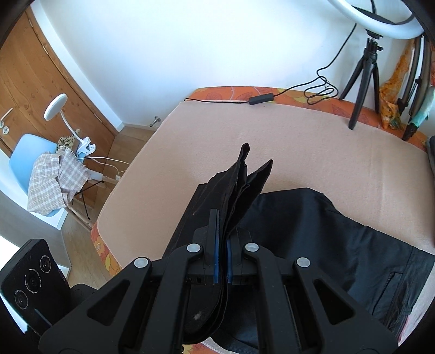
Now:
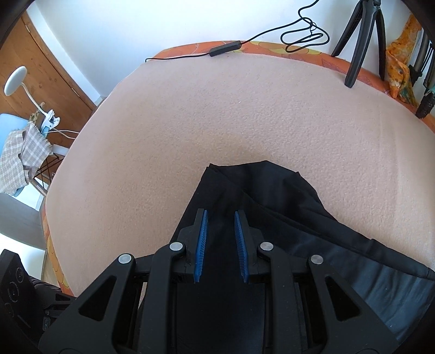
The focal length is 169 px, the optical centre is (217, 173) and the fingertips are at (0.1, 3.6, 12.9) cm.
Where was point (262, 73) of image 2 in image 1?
[291, 120]
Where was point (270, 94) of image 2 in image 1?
[297, 137]
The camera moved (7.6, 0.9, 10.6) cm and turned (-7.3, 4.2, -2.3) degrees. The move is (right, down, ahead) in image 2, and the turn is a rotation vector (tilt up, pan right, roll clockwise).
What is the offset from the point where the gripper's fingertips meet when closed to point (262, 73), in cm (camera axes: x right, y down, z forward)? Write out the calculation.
In image 1: (291, 120)
Lens distortion: too large to triangulate
Depth by eye ≈ 21.7 cm
Right of the camera ≈ 6.8 cm
Down from the camera ≈ -15.2 cm
Offset = (right, down, depth) − fingertips = (6.8, -15.2, 21.7) − (0.1, 3.6, 12.9) = (6.7, -18.8, 8.8) cm
If I closed now, would that point be between the fingertips? no
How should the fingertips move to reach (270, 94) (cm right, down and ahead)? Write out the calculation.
In image 1: (297, 137)
Lens distortion: too large to triangulate
Depth by eye ≈ 19.1 cm
Right of the camera ≈ 6.7 cm
Down from the camera ≈ -10.0 cm
Offset = (right, down, depth) − fingertips = (6.7, -10.0, 19.1) − (0.1, 3.6, 12.9) = (6.6, -13.6, 6.2) cm
If I closed now, would that point be between the fingertips? no
